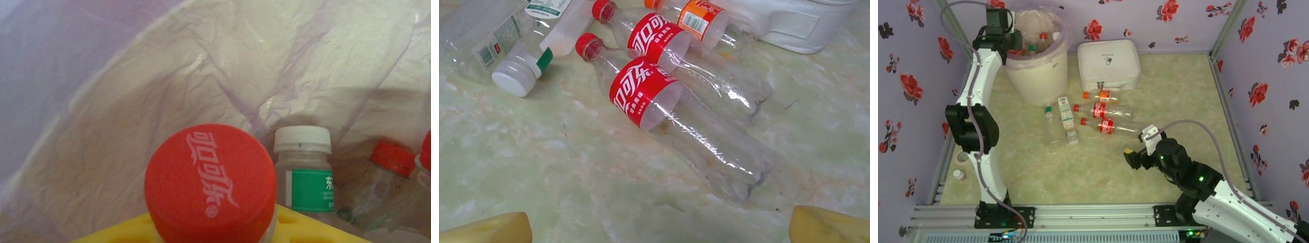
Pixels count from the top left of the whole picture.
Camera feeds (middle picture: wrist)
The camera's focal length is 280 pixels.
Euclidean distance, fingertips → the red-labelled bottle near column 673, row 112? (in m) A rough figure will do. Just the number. 0.17
